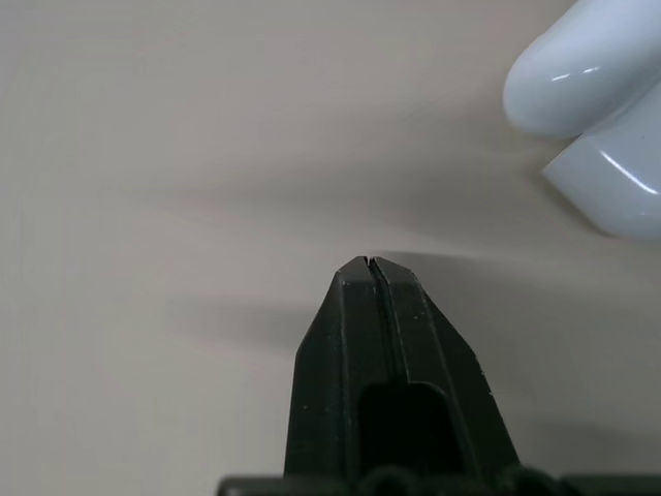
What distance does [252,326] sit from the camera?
0.343 feet

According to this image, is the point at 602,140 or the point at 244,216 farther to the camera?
the point at 244,216

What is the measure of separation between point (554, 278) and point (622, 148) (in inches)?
1.21

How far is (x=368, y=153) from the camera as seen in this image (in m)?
0.10

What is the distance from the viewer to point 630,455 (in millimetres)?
80

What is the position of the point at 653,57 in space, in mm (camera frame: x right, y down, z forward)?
(52, -31, 64)

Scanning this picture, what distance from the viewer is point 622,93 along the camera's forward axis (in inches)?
2.64

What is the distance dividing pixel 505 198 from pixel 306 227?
4.8 centimetres

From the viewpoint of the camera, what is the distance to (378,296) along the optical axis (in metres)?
0.08

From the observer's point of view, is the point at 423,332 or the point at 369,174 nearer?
the point at 423,332

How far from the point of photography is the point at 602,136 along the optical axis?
7.1 centimetres

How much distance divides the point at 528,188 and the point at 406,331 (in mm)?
47

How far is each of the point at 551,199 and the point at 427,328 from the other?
1.77 inches

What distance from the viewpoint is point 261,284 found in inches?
4.15

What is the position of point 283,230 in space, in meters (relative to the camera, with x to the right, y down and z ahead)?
(-0.012, -0.005, 0.105)

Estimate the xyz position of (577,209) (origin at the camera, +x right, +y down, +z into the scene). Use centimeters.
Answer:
(5.3, -0.9, 8.7)

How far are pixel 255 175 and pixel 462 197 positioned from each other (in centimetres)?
5.3

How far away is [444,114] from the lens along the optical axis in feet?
0.30

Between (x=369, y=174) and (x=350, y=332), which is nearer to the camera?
(x=350, y=332)

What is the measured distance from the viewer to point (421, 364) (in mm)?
62
